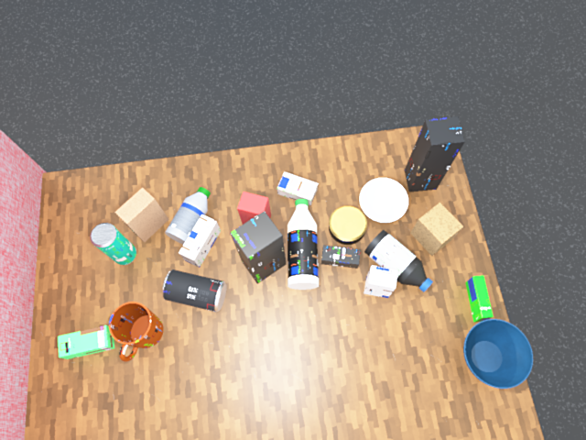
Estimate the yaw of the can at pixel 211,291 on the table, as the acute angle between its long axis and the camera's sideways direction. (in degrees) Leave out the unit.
13
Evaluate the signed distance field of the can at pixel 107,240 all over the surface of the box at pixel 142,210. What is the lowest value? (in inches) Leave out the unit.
0.8
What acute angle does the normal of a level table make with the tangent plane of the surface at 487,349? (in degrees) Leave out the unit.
90
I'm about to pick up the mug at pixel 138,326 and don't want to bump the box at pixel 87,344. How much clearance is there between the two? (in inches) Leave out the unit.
1.3
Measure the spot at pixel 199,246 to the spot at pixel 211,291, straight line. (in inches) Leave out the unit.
4.2
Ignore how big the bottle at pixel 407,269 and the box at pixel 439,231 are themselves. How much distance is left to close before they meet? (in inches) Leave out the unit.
1.6
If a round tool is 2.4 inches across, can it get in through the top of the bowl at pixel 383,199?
yep
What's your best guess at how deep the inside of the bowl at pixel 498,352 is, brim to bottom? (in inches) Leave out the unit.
2.5
